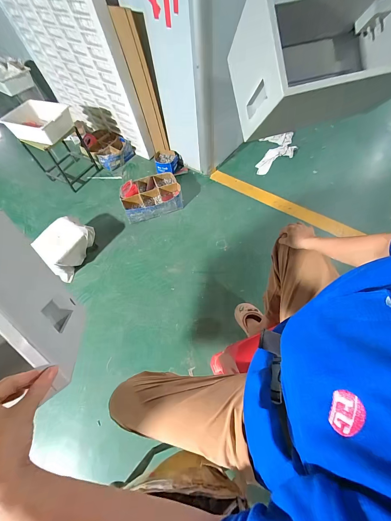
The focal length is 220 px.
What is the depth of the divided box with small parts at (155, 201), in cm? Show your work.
Edges: (121, 203), (180, 187)
Real span ≈ 41.6 cm
Span in the image = sqrt((180 - 121)^2 + (203 - 187)^2) = 61 px
Depth = focal length * real span / span in the image = 220 * 41.6 / 61 = 150.0 cm
